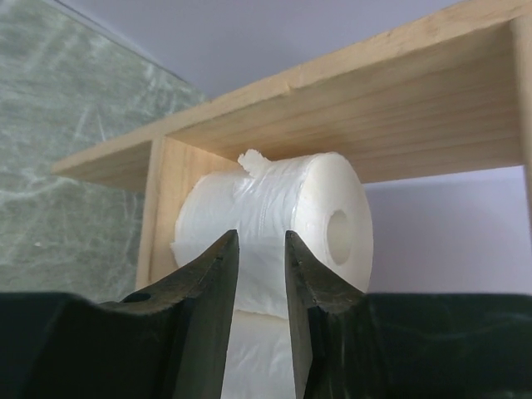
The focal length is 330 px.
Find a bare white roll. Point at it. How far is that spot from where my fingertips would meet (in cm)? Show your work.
Where the fingertips would meet: pixel (260, 238), depth ≈ 14.9 cm
Bare white roll: pixel (311, 195), depth ≈ 18.8 cm
Ahead = object depth − fingertip depth = 18.8 − 14.9 = 3.9 cm
Right of the fingertips ≈ 2.8 cm
Down from the fingertips ≈ -2.0 cm
Distance = √(ahead² + right² + down²) = √(3.9² + 2.8² + (-2.0)²) = 5.2 cm
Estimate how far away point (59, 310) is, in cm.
3.3
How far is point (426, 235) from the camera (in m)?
0.406
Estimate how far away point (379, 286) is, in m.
0.427
